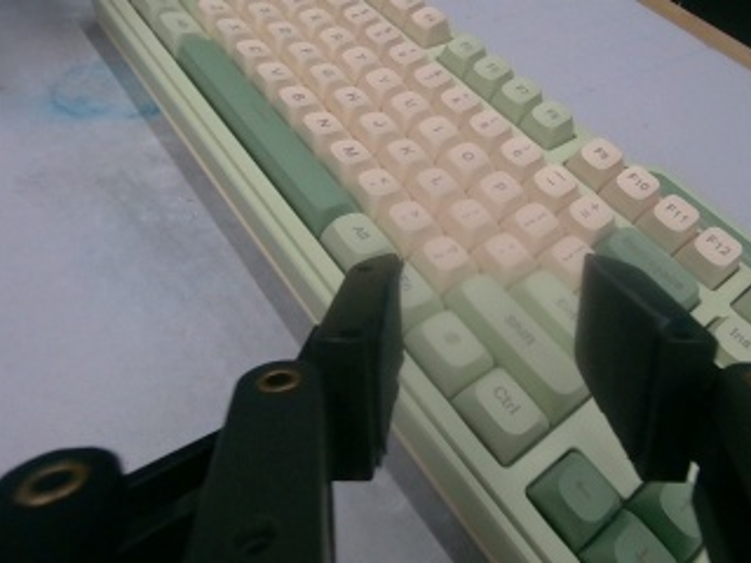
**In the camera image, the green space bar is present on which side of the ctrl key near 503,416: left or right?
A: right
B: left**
B

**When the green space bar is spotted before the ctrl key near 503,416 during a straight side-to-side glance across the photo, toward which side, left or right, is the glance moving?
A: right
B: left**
A

